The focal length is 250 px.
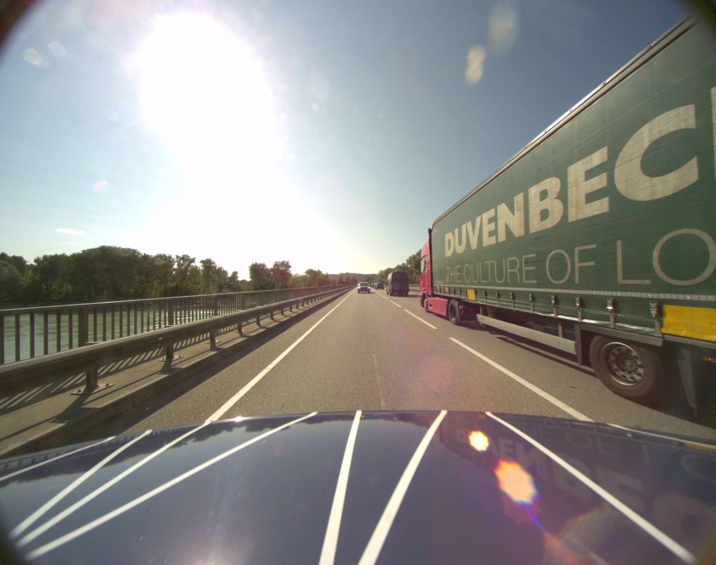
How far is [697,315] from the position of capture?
7.61 feet

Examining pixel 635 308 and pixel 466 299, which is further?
pixel 466 299

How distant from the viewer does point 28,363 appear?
3.53 m

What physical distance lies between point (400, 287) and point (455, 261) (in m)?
19.2

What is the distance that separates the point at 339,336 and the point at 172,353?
14.6 ft

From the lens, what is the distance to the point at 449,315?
9206 millimetres

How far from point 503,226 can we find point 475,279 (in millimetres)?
1680

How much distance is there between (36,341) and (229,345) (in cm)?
315

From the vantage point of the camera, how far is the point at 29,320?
11.5 ft

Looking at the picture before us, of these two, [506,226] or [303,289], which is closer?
[506,226]

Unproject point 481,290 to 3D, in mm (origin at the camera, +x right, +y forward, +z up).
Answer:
(3196, 6578, -133)

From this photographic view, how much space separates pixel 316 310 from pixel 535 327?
1214cm

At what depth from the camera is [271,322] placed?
976 centimetres

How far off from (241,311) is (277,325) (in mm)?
1664

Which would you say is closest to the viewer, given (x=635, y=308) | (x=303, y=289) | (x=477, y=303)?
(x=635, y=308)

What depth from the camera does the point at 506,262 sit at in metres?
5.31

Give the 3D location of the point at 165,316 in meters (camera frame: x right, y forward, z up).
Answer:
(-4.60, 5.97, -0.73)

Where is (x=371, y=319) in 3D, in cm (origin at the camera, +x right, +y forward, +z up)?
(57, 1148, -155)

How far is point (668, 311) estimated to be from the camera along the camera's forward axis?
8.37 feet

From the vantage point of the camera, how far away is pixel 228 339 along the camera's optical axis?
6915mm

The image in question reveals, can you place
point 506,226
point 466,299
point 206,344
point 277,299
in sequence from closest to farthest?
point 506,226
point 206,344
point 466,299
point 277,299

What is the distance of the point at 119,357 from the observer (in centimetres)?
329

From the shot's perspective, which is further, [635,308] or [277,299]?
[277,299]
